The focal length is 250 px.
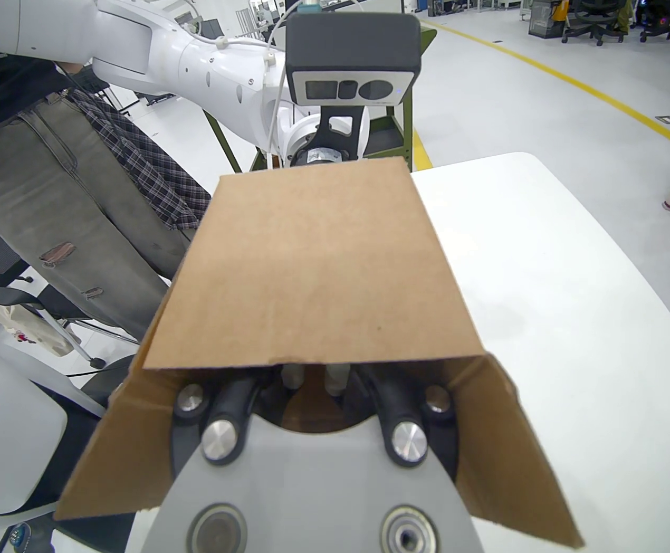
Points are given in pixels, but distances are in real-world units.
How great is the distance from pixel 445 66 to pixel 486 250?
293.3cm

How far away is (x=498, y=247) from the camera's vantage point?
13.79 inches

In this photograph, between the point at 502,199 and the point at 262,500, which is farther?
the point at 502,199

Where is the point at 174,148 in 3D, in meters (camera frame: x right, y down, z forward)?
(-1.817, -1.451, 2.652)

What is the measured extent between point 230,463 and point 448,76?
9.706ft

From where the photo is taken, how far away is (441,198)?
0.44 metres

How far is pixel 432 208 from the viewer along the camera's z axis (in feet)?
1.41

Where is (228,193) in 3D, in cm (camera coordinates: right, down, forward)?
(-4.9, -3.8, 11.1)

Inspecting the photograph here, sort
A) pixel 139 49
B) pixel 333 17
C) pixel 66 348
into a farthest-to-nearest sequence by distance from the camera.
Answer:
pixel 66 348 → pixel 139 49 → pixel 333 17

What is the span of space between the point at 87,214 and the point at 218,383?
0.65 metres

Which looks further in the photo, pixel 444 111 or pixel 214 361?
pixel 444 111

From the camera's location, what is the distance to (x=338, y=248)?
8.6cm

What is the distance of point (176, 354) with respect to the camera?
0.211 feet

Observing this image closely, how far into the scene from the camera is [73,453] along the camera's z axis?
494 millimetres

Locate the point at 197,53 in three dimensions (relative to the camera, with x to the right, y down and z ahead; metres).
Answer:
(-0.150, -0.242, 0.242)

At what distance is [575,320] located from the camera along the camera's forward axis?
0.889 ft

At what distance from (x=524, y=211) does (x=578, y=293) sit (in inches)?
5.90

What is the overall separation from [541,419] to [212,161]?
2631 millimetres

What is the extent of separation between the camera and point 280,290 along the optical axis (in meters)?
0.08

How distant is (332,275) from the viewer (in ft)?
0.26

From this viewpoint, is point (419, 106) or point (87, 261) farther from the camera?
point (419, 106)

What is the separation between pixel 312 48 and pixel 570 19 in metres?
3.82

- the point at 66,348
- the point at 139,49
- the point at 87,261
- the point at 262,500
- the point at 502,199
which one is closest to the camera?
the point at 262,500
